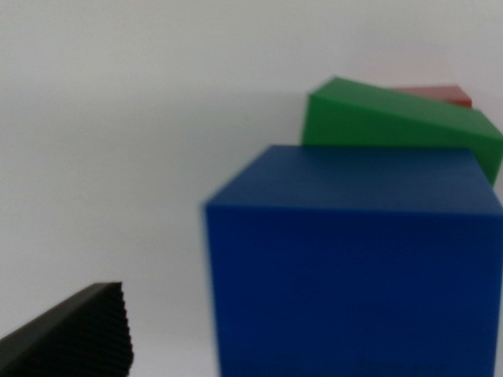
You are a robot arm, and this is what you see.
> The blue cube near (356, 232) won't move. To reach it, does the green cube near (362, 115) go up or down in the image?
down
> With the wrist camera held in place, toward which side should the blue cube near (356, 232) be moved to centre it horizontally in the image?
left
